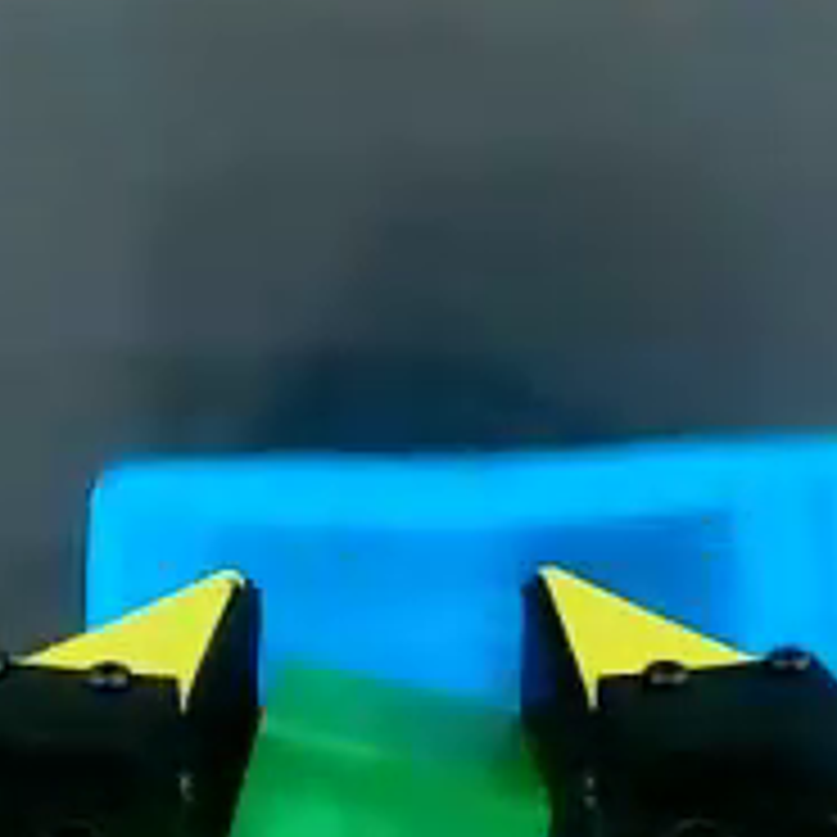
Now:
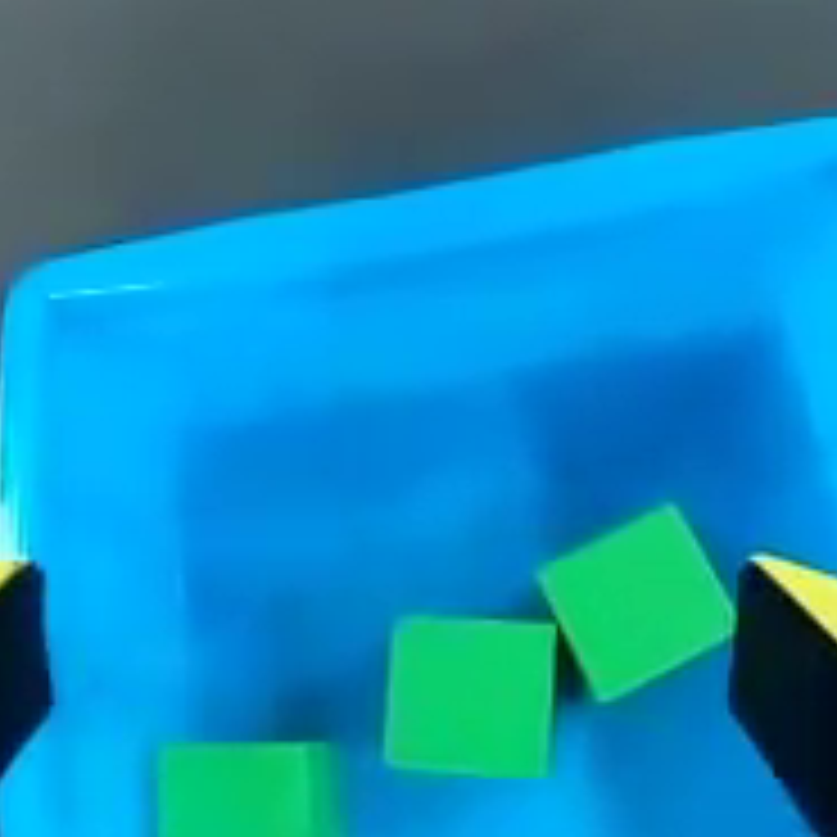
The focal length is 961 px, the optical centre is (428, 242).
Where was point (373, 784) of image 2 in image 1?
hidden
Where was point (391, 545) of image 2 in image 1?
[385, 641]
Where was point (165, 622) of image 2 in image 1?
hidden
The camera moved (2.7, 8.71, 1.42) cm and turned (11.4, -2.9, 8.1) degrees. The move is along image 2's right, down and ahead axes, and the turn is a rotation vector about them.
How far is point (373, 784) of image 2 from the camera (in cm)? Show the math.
Same point in image 1: hidden, so can't triangulate
Depth by eye: about 17.9 cm
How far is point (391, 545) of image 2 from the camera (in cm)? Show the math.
Same point in image 1: (385, 641)
Lens distortion: too large to triangulate
Depth by eye: about 20.3 cm
